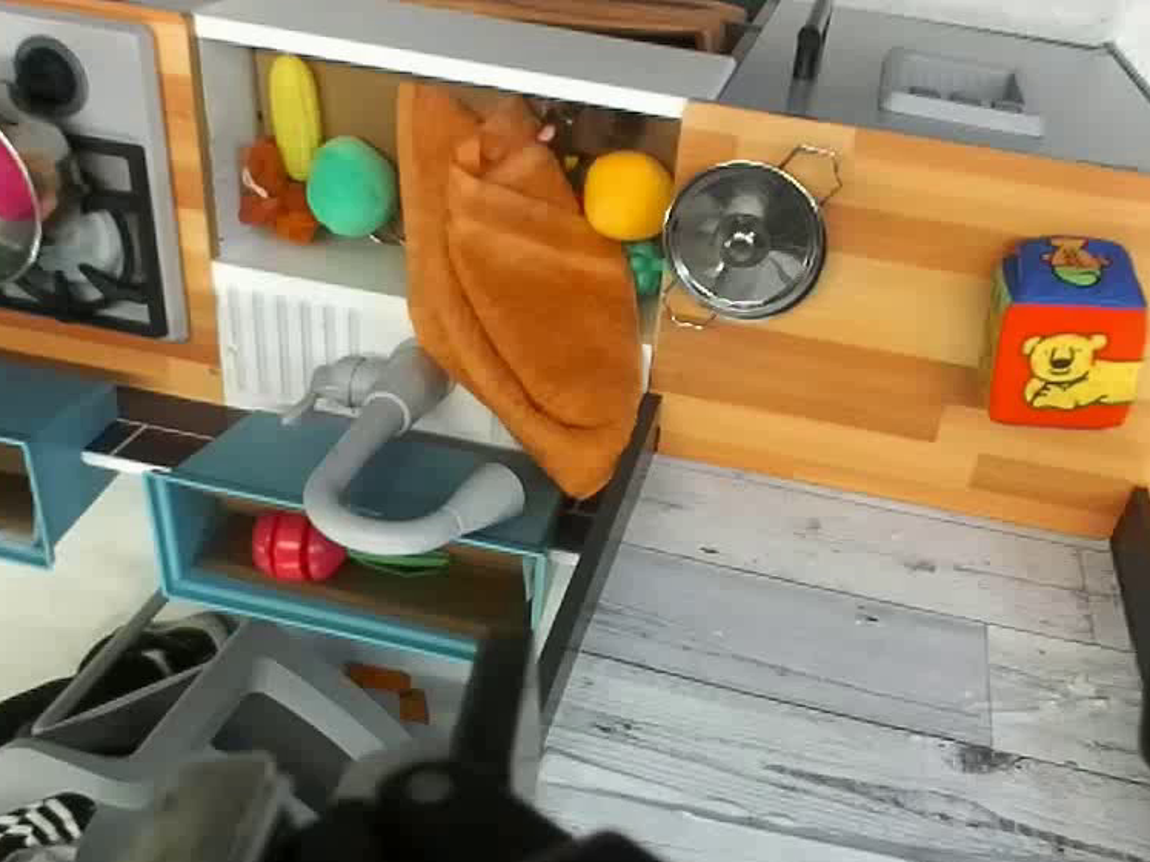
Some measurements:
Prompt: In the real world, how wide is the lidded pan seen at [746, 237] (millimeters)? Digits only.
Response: 104

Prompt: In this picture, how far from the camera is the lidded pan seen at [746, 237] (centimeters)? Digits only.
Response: 70.0

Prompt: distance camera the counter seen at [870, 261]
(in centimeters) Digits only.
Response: 72.5

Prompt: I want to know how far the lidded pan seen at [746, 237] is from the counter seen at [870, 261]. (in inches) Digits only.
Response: 3.4

